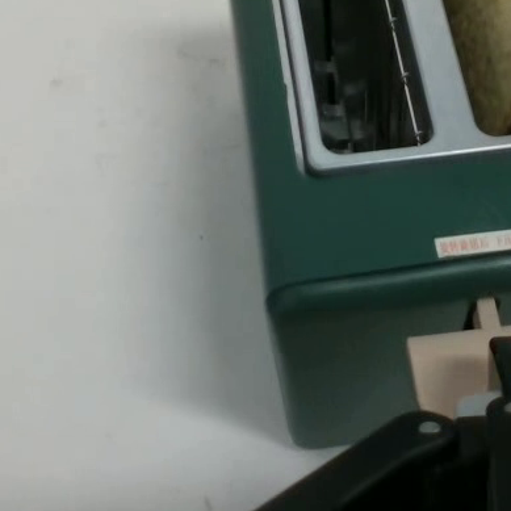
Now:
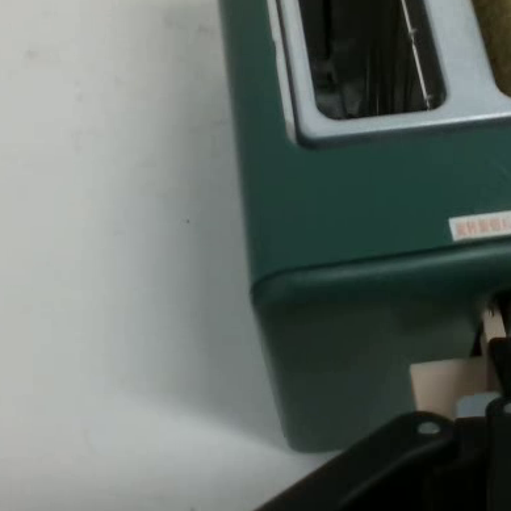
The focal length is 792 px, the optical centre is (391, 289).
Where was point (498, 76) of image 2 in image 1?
[477, 116]
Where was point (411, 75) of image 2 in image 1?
[404, 114]
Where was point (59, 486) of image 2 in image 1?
[85, 479]
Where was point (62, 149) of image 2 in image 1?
[84, 171]
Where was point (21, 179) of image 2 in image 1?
[47, 199]
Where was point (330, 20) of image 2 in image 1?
[331, 57]
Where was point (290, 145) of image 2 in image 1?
[300, 174]
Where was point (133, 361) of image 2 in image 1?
[151, 366]
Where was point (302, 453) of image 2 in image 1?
[309, 450]
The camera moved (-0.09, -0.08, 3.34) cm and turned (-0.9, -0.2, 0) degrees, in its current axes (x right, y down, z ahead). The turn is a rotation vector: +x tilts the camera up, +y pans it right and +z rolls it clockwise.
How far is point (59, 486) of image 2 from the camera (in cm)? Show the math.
Match in image 1: (85, 479)
Lens distortion: small
Without the rotation = (85, 479) rotated by (0.9, 0.2, 0) degrees = (89, 466)
Disparity in x = 89 - 59 = 30 px
Pixels from centre = 89 - 391 = -302 px
Depth = (focal length · move right - pixels from centre · move ahead) / disparity = (792 · (-0.09) - (-302) · 3.34) / 30 = (-71.28 - (-1008.68)) / 30 = 937.4 / 30 = 31.2 cm
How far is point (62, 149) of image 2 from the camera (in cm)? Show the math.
Match in image 1: (84, 171)
Lens distortion: small
Without the rotation = (84, 171) rotated by (0.9, 0.2, 0) degrees = (86, 158)
Disparity in x = 86 - 62 = 24 px
Pixels from centre = 86 - 391 = -305 px
Depth = (focal length · move right - pixels from centre · move ahead) / disparity = (792 · (-0.09) - (-305) · 3.34) / 24 = (-71.28 - (-1018.7)) / 24 = 947.42 / 24 = 39.5 cm
